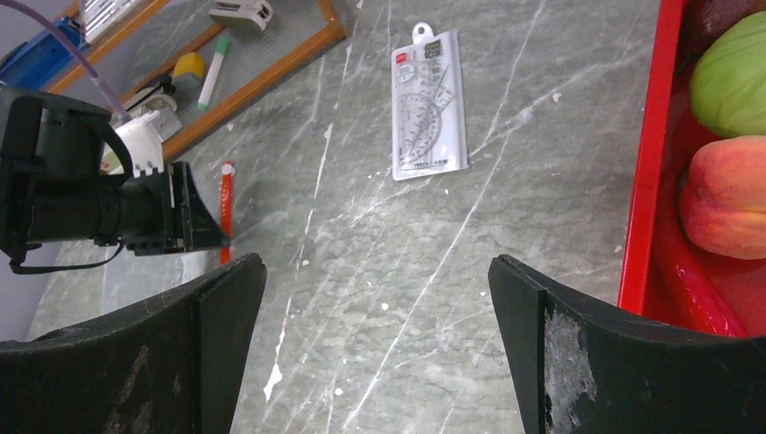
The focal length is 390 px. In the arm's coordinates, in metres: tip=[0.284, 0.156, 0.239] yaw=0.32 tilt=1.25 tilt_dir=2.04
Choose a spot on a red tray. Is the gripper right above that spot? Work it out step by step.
Red tray: pixel (674, 136)
Spot straight below the gripper: (489, 319)
Error right in the image ≈ 0.165 m
Error up in the image ≈ 0.140 m
Image right, in the arm's axes = (cos(yaw), sin(yaw)) = (cos(0.32), sin(0.32)) = (0.949, 0.315)
Image up, in the arm's axes = (-sin(yaw), cos(yaw)) = (-0.315, 0.949)
Move = error right × image right + error up × image up = 0.165 × (0.949, 0.315) + 0.140 × (-0.315, 0.949) = (0.112, 0.185) m
Target = tip + move = (0.284, 0.156) + (0.112, 0.185) = (0.396, 0.341) m
Distance to move = √(0.112² + 0.185²) = 0.216 m
Lined up (within 0.02 m)? 0.216 ≥ 0.02, so no
